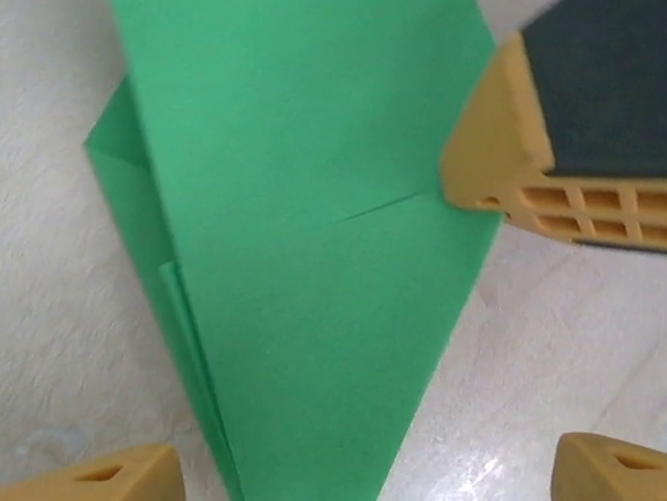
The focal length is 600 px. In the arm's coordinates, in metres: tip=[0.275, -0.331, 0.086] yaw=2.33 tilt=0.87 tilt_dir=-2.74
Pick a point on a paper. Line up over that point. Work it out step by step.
Paper: pixel (308, 43)
Going straight down, the gripper lands at: (276, 459)
Gap right in the picture ≈ -0.002 m
Gap up in the picture ≈ 0.103 m
Picture right, in the arm's axes = (cos(yaw), sin(yaw)) = (cos(2.33), sin(2.33)) = (-0.688, 0.725)
Picture up, in the arm's axes = (-sin(yaw), cos(yaw)) = (-0.725, -0.688)
Move = gap right × picture right + gap up × picture up = -0.002 × (-0.688, 0.725) + 0.103 × (-0.725, -0.688) = (-0.073, -0.072) m
Target = tip + move = (0.275, -0.331) + (-0.073, -0.072) = (0.202, -0.403) m
Distance to move = √((-0.073)² + (-0.072)²) = 0.103 m
Already lined up (within 0.02 m)? 0.103 ≥ 0.02, so no
